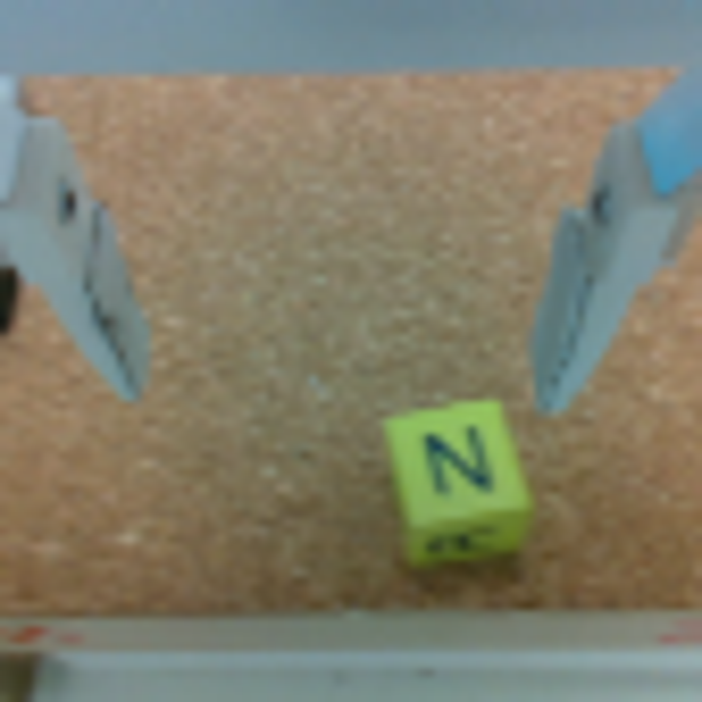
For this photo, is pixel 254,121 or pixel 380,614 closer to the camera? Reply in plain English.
That would be pixel 380,614.

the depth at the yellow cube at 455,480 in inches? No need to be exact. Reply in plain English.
About 10 in.

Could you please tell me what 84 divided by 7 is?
84 divided by 7 is 12.

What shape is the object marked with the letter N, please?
A cube

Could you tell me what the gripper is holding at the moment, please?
The gripper isn't holding anything; its jaws are open and empty.

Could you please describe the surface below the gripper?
It is a brown, speckled surface that looks like cork.

